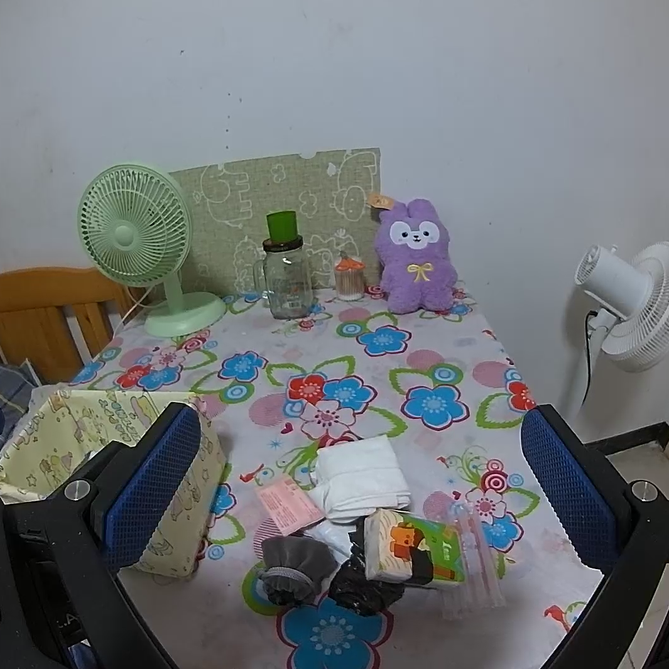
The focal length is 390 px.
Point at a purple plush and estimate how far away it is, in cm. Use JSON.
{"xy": [410, 244], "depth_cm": 68.5}
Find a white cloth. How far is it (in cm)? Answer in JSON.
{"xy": [357, 477], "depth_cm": 29.4}
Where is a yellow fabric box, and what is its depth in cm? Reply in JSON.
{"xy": [54, 440], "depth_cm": 30.4}
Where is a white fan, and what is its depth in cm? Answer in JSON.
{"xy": [651, 295], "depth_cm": 61.3}
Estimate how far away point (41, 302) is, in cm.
79.0
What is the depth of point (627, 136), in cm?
69.0
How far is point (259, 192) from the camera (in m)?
0.752
